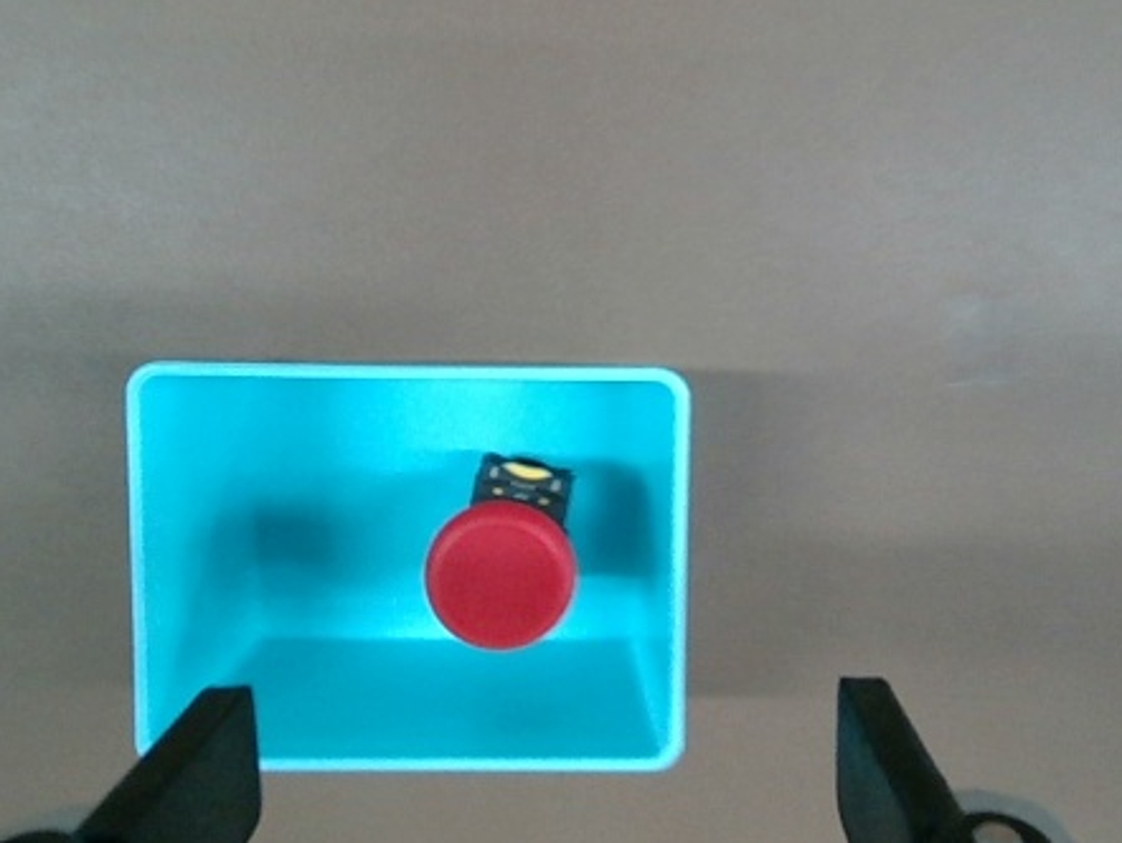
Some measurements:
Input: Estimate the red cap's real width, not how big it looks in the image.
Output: 3.7 centimetres
